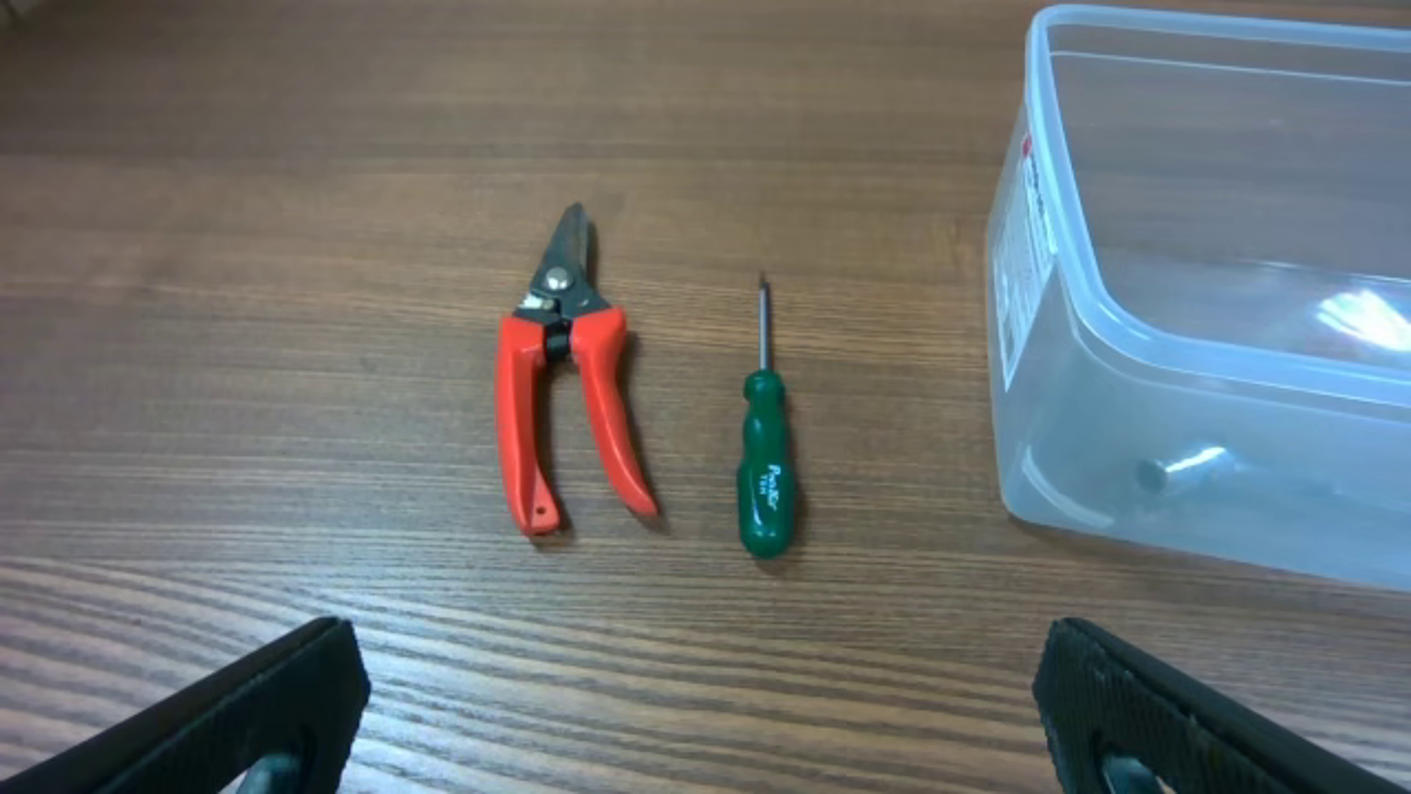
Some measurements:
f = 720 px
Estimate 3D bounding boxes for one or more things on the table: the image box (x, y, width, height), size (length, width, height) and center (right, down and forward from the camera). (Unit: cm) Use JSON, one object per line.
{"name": "red pruning shears", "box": [496, 203, 161, 333], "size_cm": [16.2, 4.9, 1.8], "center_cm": [-5.6, -1.9, 28.3]}

